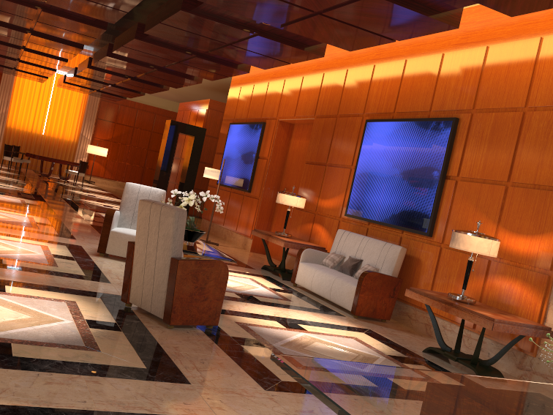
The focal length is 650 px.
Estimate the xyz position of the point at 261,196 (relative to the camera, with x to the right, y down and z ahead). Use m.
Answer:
(-0.30, -0.21, 12.70)

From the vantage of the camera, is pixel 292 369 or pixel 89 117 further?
pixel 89 117

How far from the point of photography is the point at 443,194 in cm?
778

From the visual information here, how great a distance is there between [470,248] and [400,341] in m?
1.37

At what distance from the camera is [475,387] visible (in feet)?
7.36

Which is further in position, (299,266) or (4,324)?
(299,266)

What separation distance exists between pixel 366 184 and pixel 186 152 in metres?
8.99

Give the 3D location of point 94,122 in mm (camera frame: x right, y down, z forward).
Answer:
(-7604, -3549, 26926)

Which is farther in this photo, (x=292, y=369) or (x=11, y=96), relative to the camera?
(x=11, y=96)

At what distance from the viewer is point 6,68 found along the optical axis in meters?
20.8

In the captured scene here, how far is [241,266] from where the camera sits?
10107 millimetres

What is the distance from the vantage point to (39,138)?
85.8 ft

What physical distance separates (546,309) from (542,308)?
0.04m

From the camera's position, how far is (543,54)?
6.80 m

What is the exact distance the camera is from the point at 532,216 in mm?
6518

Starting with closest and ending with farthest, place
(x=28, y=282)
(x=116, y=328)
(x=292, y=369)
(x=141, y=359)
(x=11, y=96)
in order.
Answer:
1. (x=292, y=369)
2. (x=141, y=359)
3. (x=116, y=328)
4. (x=28, y=282)
5. (x=11, y=96)

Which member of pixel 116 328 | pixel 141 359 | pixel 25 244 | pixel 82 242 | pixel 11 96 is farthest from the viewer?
pixel 11 96

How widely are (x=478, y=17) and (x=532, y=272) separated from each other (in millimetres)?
3269

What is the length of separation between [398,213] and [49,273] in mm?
4401

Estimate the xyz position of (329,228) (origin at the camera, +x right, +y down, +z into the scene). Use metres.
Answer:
(0.82, 0.33, 10.03)

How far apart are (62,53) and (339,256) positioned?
9.04m

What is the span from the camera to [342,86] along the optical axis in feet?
34.5

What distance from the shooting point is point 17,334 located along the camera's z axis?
13.6 feet
